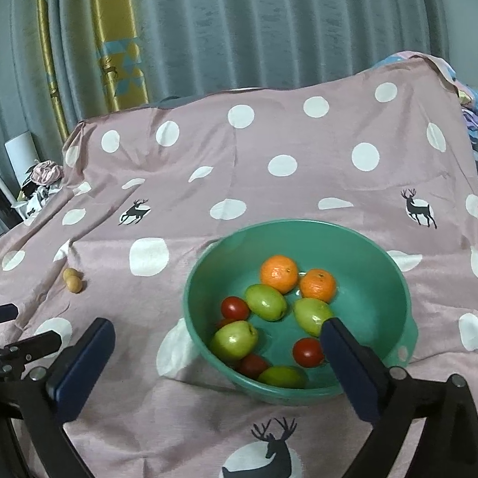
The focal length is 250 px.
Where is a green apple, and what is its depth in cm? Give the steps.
Location: (265, 300)
Opposite edges: (246, 289), (284, 314)
Span in pixels = sqrt((284 - 246)^2 + (314 - 289)^2) = 45 px
Physical span ≈ 4.9 cm
Depth = focal length * physical span / span in pixels = 250 * 4.9 / 45 = 27.2 cm
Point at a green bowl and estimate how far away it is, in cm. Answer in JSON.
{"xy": [371, 300], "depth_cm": 23.4}
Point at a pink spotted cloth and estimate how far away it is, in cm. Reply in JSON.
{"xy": [156, 184], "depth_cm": 61.0}
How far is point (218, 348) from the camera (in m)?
0.209
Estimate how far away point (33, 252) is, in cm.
44.9
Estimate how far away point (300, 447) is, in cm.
15.1
